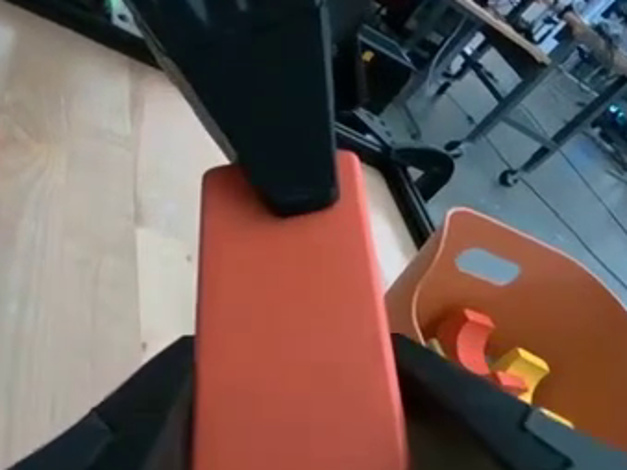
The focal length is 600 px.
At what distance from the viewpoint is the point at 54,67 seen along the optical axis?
43.7 centimetres

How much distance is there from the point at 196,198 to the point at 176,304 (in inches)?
4.31

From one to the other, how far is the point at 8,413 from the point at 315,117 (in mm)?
215

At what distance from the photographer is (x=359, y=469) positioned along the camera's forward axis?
8.3 cm

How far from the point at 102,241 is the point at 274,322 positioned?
0.281 m

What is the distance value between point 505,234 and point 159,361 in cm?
35.8

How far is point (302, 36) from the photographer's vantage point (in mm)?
105

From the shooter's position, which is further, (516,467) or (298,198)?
(298,198)

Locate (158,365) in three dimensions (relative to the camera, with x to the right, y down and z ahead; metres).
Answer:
(-0.024, 0.020, 0.088)

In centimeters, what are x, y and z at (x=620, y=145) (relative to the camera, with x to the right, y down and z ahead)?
(272.9, -80.2, 588.0)

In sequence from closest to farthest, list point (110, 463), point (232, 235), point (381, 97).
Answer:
point (110, 463)
point (232, 235)
point (381, 97)

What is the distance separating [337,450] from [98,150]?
36.4 centimetres

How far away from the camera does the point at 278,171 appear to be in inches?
3.96

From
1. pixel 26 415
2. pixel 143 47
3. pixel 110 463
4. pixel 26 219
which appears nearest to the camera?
pixel 110 463

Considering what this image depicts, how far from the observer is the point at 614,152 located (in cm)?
590.0

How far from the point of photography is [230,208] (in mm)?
103

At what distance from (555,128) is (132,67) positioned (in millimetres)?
4310

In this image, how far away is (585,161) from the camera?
221.68 inches

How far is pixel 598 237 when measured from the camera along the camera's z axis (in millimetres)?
4444

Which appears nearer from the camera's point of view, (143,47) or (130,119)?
(130,119)

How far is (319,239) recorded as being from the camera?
99 mm

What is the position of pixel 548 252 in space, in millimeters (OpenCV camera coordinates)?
(159, 13, 440)

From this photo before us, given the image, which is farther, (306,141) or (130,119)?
(130,119)
